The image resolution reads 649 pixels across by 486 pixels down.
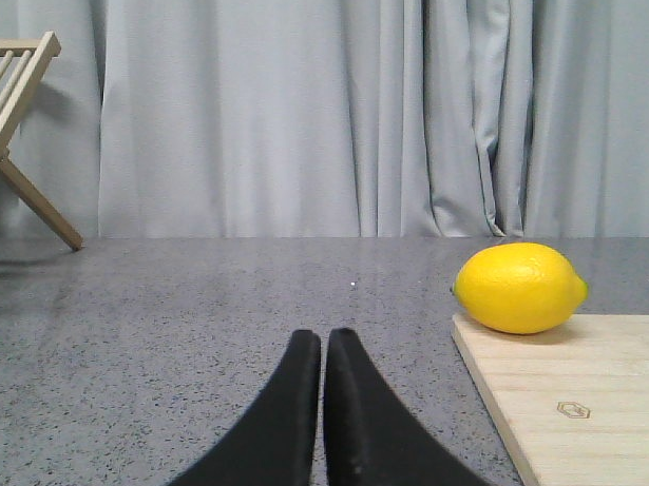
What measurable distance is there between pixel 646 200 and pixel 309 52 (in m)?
0.522

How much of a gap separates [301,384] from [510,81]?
2.236 ft

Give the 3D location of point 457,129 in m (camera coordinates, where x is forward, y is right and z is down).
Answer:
(0.693, 0.178, -0.153)

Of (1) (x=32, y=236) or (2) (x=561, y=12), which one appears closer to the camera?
(2) (x=561, y=12)

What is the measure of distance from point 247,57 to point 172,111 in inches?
4.93

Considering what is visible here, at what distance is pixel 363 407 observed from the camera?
8.0 cm

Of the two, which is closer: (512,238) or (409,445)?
(409,445)

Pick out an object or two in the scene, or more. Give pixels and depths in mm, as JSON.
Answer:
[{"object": "slatted wooden rack", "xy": [10, 112], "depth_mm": 551}]

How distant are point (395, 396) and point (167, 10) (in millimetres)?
699

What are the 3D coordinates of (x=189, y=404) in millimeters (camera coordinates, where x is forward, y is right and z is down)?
(340, -86, 103)

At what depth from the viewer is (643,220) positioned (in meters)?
0.757

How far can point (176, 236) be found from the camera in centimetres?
75.2

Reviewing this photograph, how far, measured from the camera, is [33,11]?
665 mm

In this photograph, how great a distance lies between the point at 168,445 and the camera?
11.81 inches

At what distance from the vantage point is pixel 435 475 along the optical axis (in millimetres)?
65

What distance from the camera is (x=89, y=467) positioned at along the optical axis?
283 mm

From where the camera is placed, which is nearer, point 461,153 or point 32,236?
point 461,153

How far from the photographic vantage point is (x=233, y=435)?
0.072m
